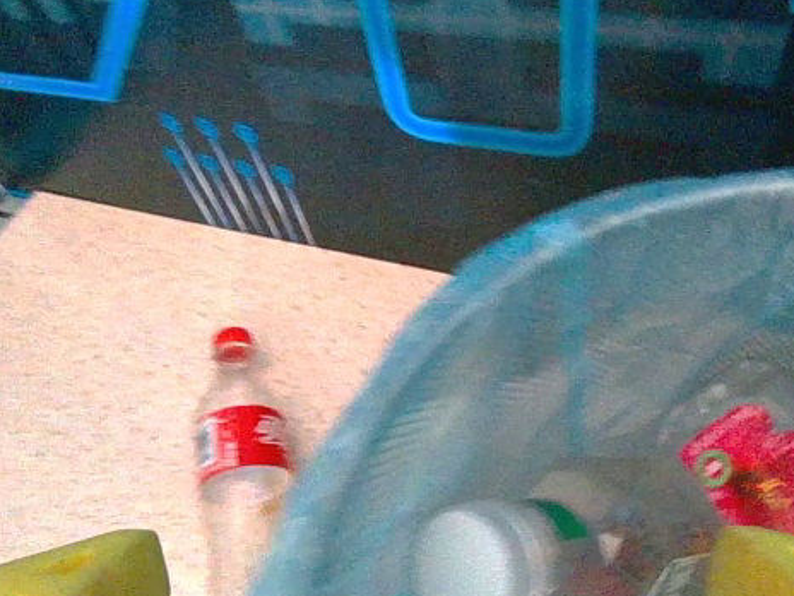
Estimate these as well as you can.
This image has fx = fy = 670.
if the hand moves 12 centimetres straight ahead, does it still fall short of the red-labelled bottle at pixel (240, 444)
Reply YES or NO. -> YES
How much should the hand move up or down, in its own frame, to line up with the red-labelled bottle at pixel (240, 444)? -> down by 19.2 centimetres
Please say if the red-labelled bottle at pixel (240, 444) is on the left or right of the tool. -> left
